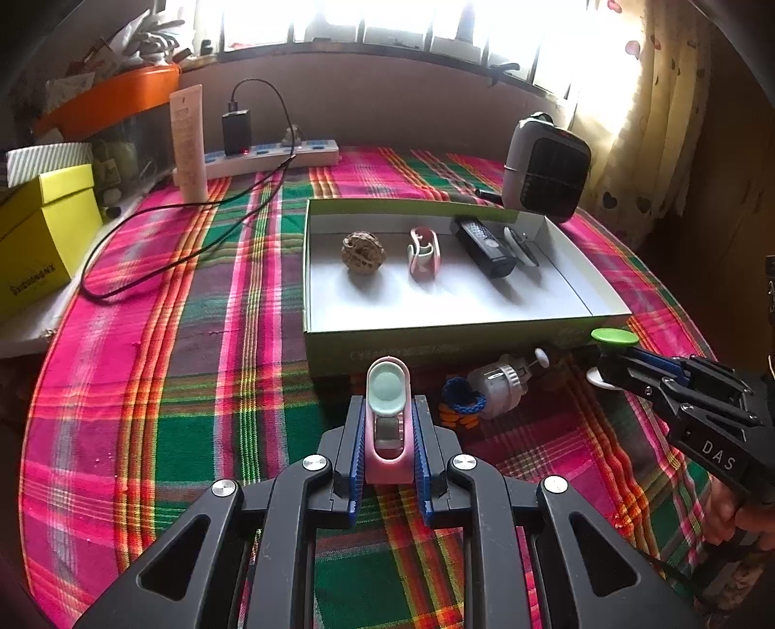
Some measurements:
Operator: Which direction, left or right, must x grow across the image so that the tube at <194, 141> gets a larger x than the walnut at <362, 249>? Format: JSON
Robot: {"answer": "left"}
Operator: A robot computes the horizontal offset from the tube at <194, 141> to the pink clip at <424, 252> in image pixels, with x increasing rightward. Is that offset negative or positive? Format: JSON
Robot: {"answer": "positive"}
